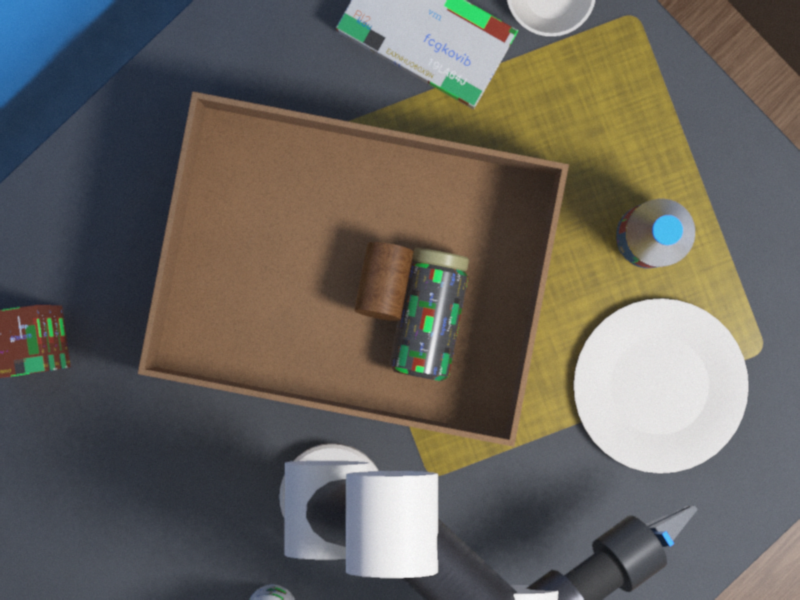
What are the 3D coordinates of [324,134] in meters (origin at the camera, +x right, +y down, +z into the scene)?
(-0.082, -0.181, 2.672)

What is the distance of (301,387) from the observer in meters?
2.67

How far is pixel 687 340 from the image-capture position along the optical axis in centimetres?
266.8

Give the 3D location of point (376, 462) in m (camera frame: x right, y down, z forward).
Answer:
(-0.026, 0.178, 2.675)

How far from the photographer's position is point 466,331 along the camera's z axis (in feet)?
8.76

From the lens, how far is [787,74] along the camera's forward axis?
3490 millimetres

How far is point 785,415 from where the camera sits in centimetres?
267.5

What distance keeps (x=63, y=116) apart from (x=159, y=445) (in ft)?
2.03

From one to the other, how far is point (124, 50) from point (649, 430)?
86.7cm

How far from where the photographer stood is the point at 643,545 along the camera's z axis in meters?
2.45

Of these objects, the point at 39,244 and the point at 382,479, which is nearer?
the point at 382,479

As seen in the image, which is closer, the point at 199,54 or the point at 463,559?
the point at 463,559

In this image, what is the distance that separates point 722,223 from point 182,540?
0.68 meters

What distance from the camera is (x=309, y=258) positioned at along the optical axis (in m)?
2.67

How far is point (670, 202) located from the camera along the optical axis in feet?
8.27

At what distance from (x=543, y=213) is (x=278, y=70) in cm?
32.9
